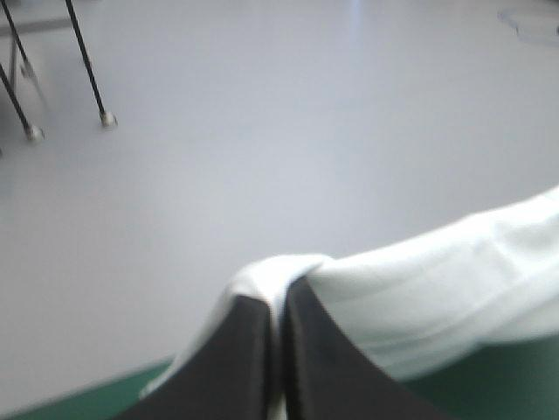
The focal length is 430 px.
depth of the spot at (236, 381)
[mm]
68mm
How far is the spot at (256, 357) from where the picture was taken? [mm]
77mm
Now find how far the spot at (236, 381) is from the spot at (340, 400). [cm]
1.6cm
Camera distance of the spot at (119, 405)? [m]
0.389m
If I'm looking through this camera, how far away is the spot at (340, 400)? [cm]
6.3cm
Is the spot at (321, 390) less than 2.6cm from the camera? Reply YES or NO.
NO
